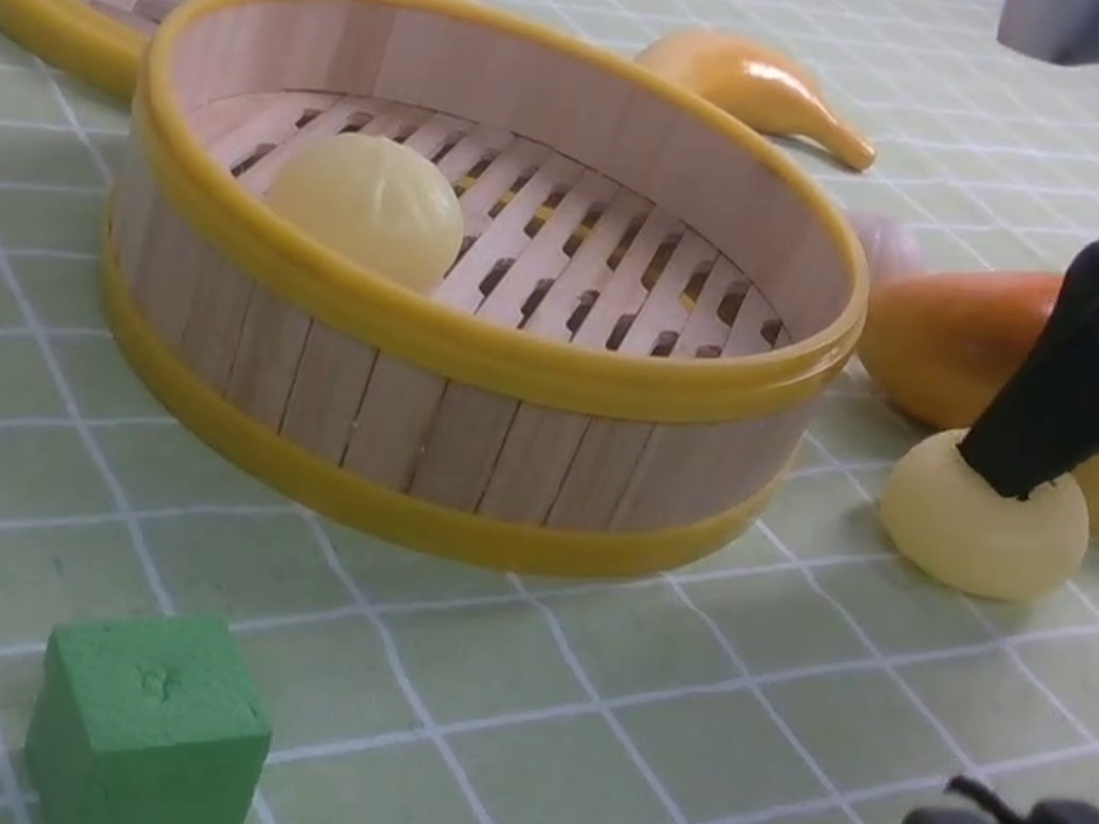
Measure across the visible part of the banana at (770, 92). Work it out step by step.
Real span ≈ 10.7 cm
Endpoints: (668, 34), (876, 153)
Span in pixels = √((876 - 668)² + (153 - 34)²) = 240 px
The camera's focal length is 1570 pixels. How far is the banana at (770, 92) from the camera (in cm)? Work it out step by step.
Distance from the camera = focal length × real span / span in pixels = 1570 × 10.7 / 240 = 70.0 cm
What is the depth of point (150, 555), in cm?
36.4
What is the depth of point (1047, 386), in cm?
42.0
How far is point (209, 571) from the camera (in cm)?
36.6
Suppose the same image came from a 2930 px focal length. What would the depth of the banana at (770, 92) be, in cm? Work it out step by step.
Distance from the camera = focal length × real span / span in pixels = 2930 × 10.7 / 240 = 130.6 cm
